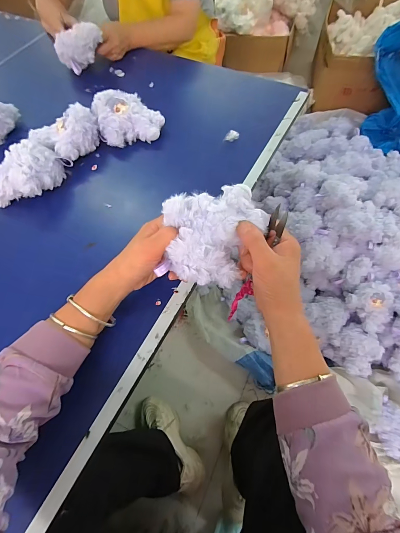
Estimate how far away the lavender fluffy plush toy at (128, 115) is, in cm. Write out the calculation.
Edge pixels: (95, 117), (164, 117)
Real size ≈ 13.7 cm
Size in pixels = 164 - 95 = 69 px
Focal length ≈ 270 px
Distance = focal length × real size / size in pixels = 270 × 13.7 / 69 = 53.6 cm
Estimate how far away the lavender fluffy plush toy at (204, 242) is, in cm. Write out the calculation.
Edge pixels: (162, 219), (269, 219)
Real size ≈ 13.4 cm
Size in pixels = 269 - 162 = 107 px
Distance = focal length × real size / size in pixels = 270 × 13.4 / 107 = 33.8 cm
